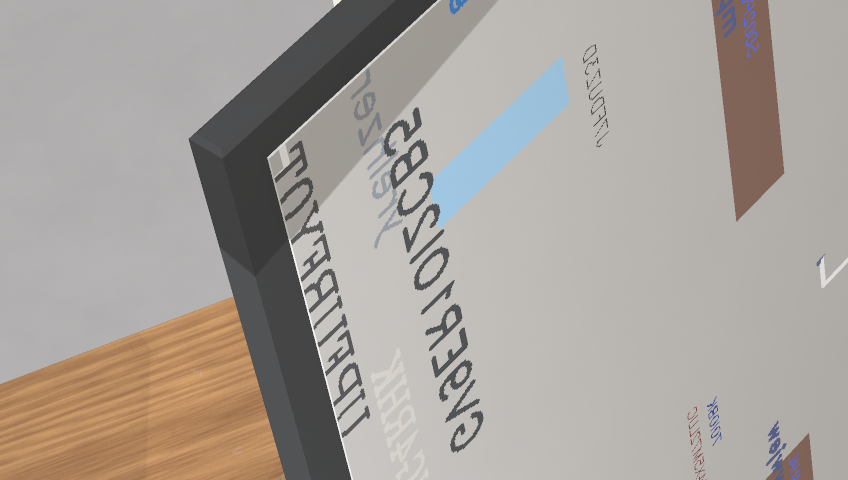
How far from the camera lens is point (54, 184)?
2.25 metres

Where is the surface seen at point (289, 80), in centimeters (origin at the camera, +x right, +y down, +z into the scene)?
(-2.3, -2.7, 58.5)

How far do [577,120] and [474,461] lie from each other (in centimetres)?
7.5

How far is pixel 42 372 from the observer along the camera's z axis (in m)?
1.16

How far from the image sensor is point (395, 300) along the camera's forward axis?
0.64m

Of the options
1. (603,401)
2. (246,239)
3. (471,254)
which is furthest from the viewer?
(603,401)

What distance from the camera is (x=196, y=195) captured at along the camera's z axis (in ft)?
7.31

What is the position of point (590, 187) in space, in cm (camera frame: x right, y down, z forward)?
(3.2, -1.0, 67.5)

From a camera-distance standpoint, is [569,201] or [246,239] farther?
[569,201]

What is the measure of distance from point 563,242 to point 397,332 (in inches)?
1.93

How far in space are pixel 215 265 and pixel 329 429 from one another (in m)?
1.55

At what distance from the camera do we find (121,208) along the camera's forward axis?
7.320 feet

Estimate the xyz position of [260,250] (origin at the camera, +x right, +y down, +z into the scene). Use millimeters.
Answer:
(-28, 2, 597)

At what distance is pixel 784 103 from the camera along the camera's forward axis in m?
0.72

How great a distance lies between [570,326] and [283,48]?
1623mm

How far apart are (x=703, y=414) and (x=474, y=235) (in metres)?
0.13

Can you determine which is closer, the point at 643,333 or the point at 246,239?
the point at 246,239

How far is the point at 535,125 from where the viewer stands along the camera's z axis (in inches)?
25.53

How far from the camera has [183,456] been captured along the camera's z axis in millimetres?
1130

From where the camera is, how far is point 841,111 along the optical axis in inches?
29.28

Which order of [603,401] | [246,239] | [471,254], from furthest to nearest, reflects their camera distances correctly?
1. [603,401]
2. [471,254]
3. [246,239]

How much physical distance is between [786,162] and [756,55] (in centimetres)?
3.9
